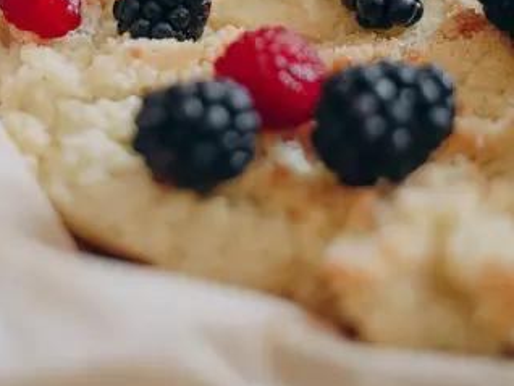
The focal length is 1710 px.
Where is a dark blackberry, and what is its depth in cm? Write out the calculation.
Location: (382, 120)
Edge pixels: (315, 151), (453, 86)
Apparent span = sqrt((453 - 315)^2 + (151 - 86)^2) = 153 px
Real span ≈ 2.3 cm
Distance from the camera = focal length * real span / apparent span = 1710 * 2.3 / 153 = 25.7 cm
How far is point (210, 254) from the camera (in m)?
0.261
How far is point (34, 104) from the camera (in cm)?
28.3
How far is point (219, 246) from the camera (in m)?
0.262
